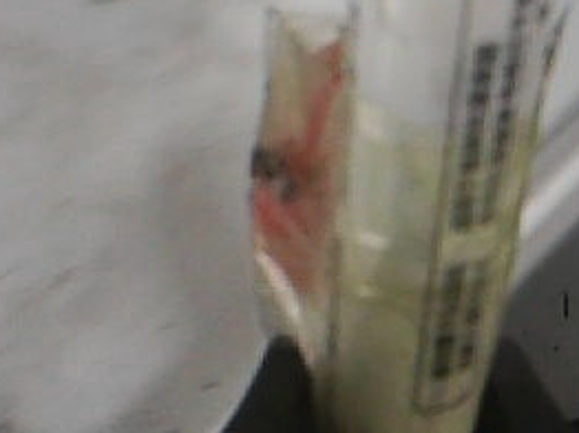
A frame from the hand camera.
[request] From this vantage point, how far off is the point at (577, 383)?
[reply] Around 106.8 cm.
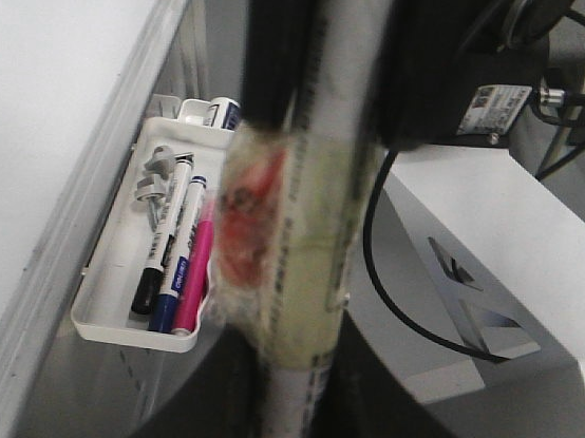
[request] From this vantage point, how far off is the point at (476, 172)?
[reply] Around 39.8 cm.
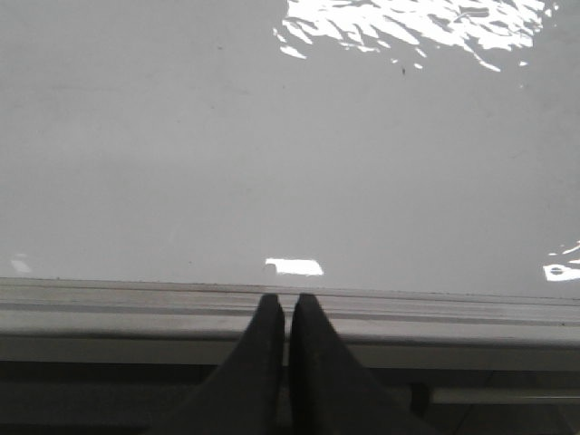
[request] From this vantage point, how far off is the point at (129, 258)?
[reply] Around 17.0 cm.
